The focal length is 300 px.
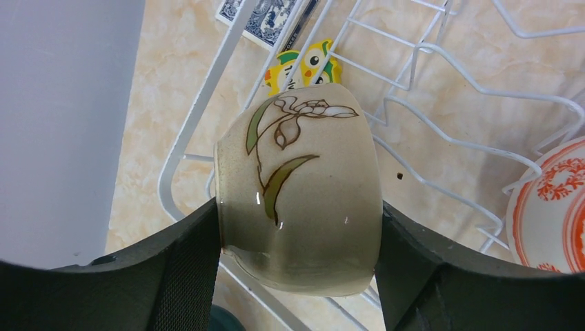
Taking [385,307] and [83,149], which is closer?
[385,307]

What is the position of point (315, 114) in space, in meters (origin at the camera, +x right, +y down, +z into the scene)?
(0.008, -0.022, 0.127)

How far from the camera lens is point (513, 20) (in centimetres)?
21.2

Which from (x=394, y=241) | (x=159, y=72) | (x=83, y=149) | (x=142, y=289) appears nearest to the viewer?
(x=142, y=289)

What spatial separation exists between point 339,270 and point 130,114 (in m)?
0.36

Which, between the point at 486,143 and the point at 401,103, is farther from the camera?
the point at 401,103

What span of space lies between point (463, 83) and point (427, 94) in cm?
2.6

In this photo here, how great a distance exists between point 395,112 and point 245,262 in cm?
17.6

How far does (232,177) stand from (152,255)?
54 mm

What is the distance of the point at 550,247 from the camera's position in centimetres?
15.1

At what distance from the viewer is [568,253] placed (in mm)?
144

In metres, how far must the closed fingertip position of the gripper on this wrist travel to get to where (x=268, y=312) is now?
0.19

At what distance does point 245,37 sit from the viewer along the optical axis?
30.8 cm

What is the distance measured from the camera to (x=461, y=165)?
0.22m

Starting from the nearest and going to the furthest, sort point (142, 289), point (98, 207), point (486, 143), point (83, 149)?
point (142, 289) < point (486, 143) < point (83, 149) < point (98, 207)

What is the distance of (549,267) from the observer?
0.15 meters

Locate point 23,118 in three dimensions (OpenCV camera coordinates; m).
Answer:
(-0.310, -0.053, 0.333)

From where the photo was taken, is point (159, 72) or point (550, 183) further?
point (159, 72)

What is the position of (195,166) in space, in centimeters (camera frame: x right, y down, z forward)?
(-11.3, 0.1, 33.2)

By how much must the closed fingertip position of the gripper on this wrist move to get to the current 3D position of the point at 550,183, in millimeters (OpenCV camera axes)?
(134, -10, 6)

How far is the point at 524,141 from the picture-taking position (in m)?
0.21

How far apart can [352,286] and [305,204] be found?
46 millimetres

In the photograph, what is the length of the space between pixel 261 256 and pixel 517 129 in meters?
0.20

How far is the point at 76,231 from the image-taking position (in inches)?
16.23

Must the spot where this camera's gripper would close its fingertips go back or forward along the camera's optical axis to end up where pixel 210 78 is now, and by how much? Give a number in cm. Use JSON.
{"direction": "forward", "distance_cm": 2.9}

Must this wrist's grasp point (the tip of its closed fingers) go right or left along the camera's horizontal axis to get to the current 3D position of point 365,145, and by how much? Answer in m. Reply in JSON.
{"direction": "right", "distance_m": 0.027}

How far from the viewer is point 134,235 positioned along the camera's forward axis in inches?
14.56
